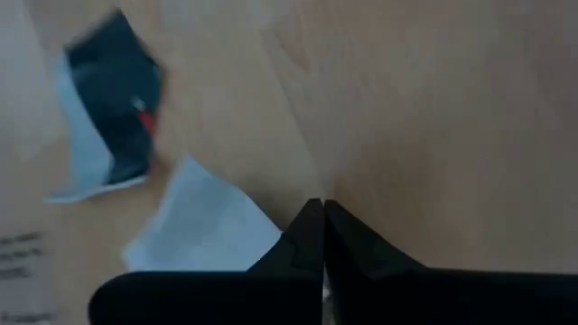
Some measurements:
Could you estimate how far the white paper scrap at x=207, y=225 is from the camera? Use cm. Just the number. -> 13.4
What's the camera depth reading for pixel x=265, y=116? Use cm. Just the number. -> 14.2
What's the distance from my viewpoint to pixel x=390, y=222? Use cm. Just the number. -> 12.1
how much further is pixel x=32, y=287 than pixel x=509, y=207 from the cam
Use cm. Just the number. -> 8.0
